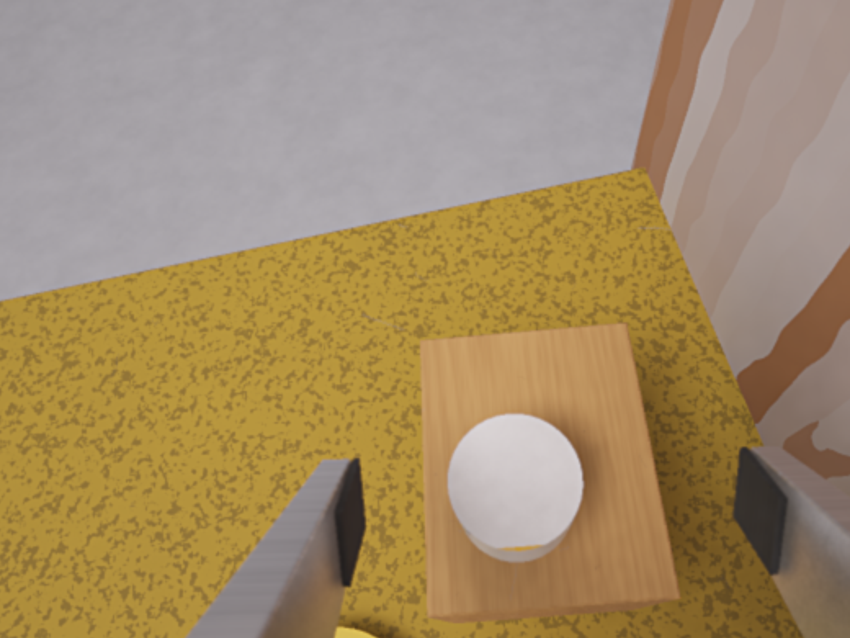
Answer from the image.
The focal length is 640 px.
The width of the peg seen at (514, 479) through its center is 3 centimeters.
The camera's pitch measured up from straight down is 27°.
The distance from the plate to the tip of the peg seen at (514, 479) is 2 centimeters.
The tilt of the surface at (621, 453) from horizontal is 0°.
